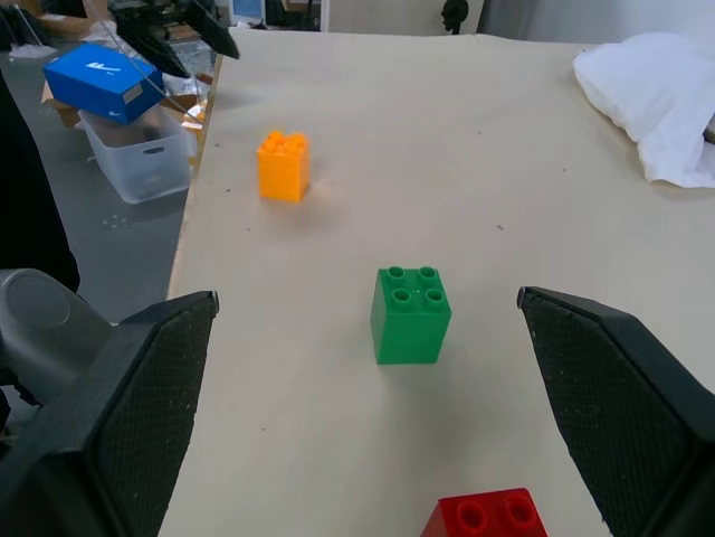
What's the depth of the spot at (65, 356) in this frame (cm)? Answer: 39.8 cm
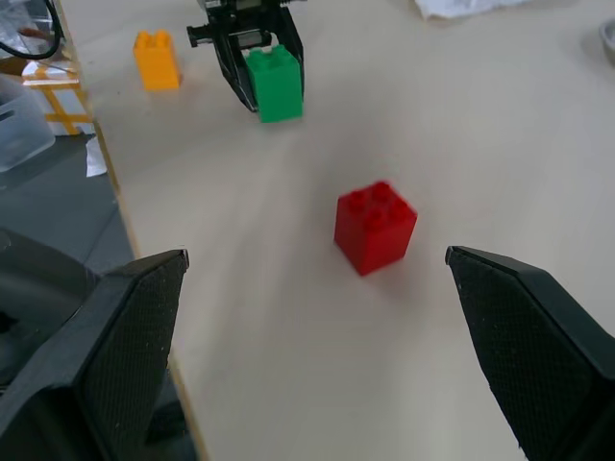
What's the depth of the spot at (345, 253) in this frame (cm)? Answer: 22.3 cm
